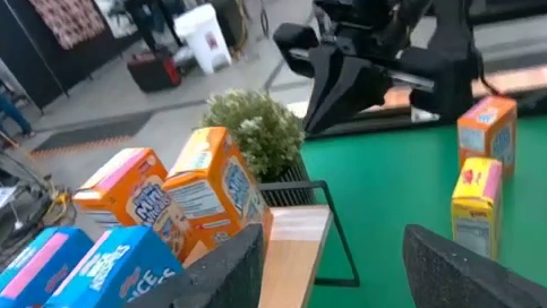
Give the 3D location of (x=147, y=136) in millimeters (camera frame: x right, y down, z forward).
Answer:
(-1087, -148, 3297)

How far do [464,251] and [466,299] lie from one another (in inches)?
0.58

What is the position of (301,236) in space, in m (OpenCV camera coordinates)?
(0.029, 0.083, 0.367)

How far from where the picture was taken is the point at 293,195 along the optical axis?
16.69 inches

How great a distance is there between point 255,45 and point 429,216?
164.26 inches

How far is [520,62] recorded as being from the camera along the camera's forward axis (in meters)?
2.270

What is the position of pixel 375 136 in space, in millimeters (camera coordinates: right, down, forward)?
(203, -35, 718)

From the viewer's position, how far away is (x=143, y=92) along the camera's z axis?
4.374 meters

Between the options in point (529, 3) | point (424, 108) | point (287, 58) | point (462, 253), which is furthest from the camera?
point (529, 3)

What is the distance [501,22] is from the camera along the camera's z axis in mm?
904

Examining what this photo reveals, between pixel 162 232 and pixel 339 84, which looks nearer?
pixel 339 84

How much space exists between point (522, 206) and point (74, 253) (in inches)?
20.58

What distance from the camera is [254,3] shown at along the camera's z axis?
5.503 meters

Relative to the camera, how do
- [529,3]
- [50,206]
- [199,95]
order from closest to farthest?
[529,3] < [50,206] < [199,95]

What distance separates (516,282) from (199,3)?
5.215 meters

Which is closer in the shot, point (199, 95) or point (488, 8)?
point (488, 8)

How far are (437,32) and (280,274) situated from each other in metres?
0.483

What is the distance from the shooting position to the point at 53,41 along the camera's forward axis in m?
4.824

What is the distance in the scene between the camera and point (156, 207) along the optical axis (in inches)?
14.64

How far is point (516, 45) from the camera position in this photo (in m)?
2.451

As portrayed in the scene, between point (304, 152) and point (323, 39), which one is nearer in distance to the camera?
point (323, 39)

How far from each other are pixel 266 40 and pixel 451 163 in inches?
162.87

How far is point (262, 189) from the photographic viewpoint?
400 millimetres
